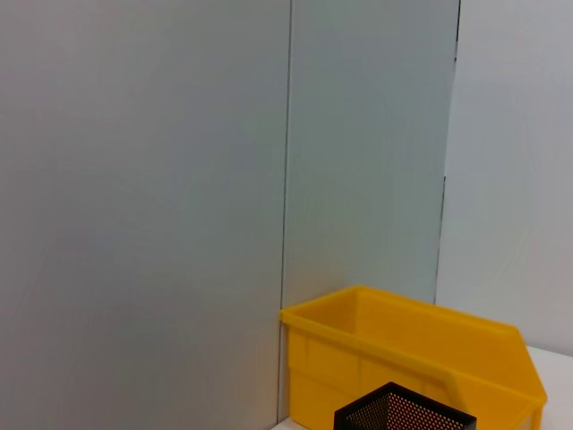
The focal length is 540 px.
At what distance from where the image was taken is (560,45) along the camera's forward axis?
2.353ft

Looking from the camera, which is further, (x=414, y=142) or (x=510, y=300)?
(x=510, y=300)

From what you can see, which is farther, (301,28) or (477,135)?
(477,135)

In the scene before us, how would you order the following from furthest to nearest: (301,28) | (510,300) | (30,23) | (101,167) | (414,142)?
(510,300)
(414,142)
(301,28)
(101,167)
(30,23)

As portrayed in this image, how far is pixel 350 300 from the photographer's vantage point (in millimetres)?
618

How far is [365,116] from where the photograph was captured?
2.017 feet

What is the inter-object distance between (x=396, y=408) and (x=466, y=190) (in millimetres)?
481

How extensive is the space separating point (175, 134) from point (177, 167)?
0.95 inches

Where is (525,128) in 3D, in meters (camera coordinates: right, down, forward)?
(0.338, -0.123, 0.759)

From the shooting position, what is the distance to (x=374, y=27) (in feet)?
1.97

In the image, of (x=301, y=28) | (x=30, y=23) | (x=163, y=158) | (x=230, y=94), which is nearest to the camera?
(x=30, y=23)

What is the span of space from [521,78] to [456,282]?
0.32 metres

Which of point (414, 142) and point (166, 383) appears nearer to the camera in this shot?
point (166, 383)

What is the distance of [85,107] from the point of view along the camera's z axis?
13.59 inches

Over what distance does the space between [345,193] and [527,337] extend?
405mm

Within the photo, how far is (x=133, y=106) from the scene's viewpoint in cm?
37.2

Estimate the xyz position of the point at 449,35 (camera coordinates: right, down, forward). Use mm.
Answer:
(235, -253, 762)

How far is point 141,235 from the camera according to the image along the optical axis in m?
0.39

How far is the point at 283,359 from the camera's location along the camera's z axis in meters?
0.56

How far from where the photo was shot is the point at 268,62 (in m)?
0.47

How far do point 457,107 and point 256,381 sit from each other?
510mm

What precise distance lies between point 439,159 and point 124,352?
1.849 feet

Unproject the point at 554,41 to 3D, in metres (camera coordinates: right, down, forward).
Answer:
(0.359, -0.231, 0.720)
